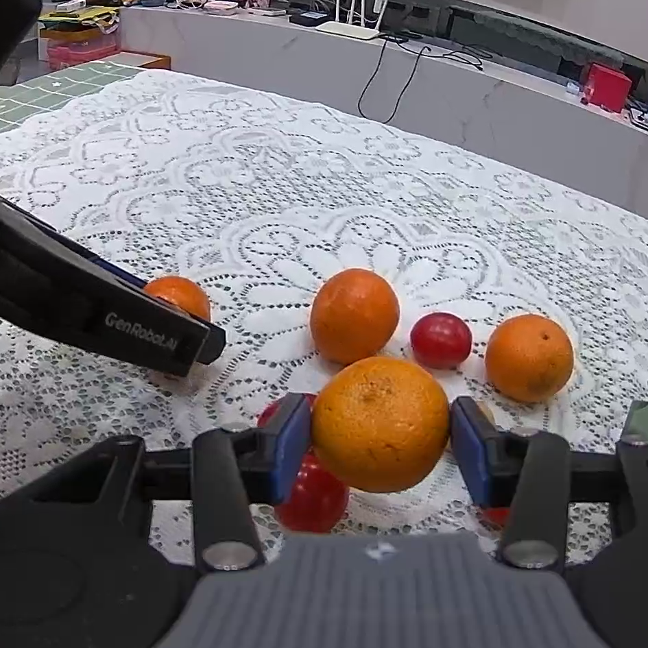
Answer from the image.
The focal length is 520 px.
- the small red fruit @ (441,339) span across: 32 millimeters
